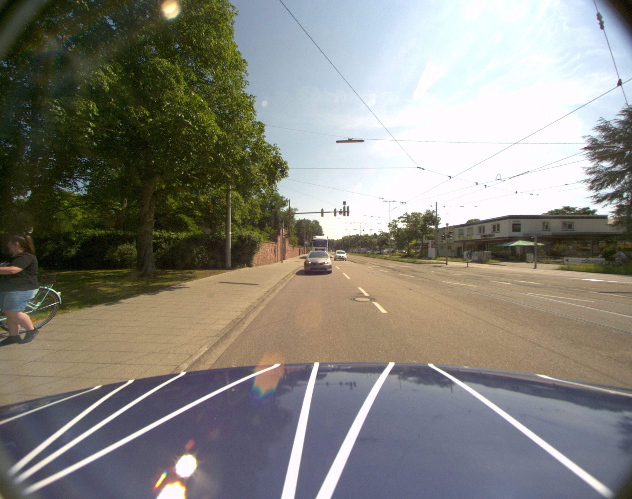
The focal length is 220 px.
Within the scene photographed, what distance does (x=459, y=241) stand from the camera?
1867 inches

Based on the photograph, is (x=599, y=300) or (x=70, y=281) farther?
(x=70, y=281)

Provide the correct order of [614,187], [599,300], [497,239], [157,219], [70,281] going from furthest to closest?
[497,239] > [614,187] > [157,219] > [70,281] > [599,300]

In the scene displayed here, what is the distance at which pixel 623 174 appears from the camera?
22221mm

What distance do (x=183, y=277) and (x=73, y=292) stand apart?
13.5 feet

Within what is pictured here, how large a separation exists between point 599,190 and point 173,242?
45.0 m

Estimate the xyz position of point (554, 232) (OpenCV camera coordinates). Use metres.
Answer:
(31.41, -2.53, 29.37)

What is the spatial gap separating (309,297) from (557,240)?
4036cm

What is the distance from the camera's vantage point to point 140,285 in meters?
8.79

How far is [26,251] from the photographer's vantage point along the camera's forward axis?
13.2 m

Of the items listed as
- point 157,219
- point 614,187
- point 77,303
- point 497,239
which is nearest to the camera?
point 77,303

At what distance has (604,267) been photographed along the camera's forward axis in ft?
61.0

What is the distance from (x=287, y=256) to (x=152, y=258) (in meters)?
17.7

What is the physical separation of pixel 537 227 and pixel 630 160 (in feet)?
41.4

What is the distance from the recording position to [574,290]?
31.2 feet

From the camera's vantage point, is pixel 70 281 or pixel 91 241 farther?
pixel 91 241

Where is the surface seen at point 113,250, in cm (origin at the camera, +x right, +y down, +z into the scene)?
(-1196, -10, 1303)

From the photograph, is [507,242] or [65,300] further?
[507,242]

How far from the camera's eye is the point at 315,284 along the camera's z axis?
34.1 feet

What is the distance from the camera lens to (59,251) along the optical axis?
43.3 feet

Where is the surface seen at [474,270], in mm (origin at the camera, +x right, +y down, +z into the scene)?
(13387, 1536, 18845)

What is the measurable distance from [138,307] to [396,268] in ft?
61.0

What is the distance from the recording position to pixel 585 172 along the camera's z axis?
91.5 feet
